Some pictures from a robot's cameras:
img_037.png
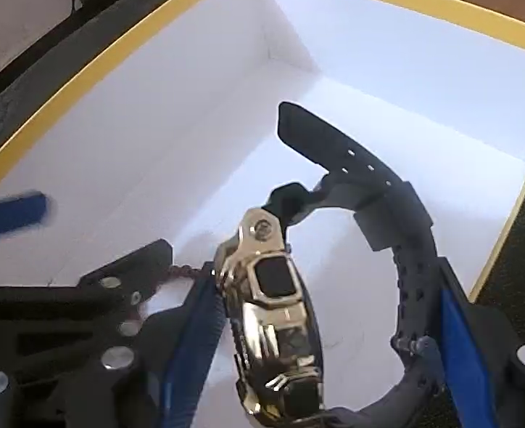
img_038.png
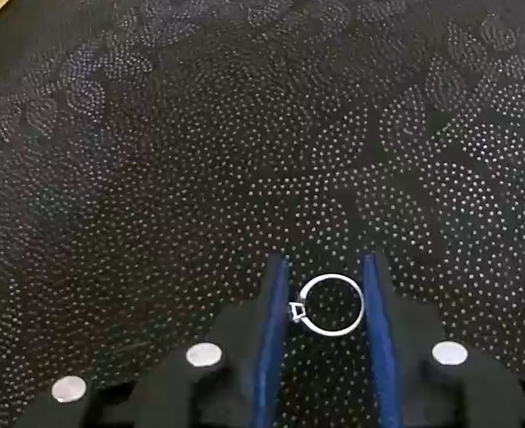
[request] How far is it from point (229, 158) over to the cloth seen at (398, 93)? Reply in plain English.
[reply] 2.7 in or so.
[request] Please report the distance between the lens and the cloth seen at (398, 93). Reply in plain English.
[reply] About 6.4 in from the camera.
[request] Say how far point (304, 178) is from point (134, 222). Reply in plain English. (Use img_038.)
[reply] Estimated: 2.4 in.
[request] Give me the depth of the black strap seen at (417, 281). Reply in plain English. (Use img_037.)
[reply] Roughly 4.0 in.
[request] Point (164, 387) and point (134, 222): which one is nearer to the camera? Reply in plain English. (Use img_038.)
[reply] Pretty sure it's point (164, 387).
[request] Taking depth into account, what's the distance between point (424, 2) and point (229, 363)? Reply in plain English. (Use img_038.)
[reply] Straight line: 7.4 in.
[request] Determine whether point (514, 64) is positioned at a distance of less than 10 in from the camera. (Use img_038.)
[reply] Yes
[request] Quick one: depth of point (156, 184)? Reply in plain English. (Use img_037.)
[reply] 12.6 in or so.
